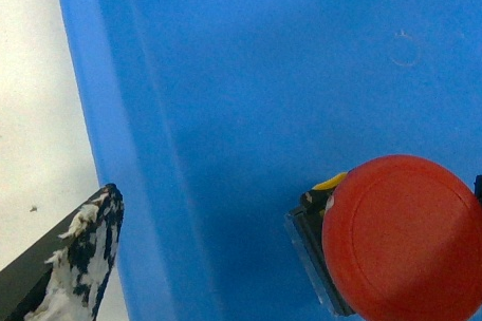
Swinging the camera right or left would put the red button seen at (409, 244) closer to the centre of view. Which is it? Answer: right
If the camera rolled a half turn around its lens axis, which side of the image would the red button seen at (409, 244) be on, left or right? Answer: left
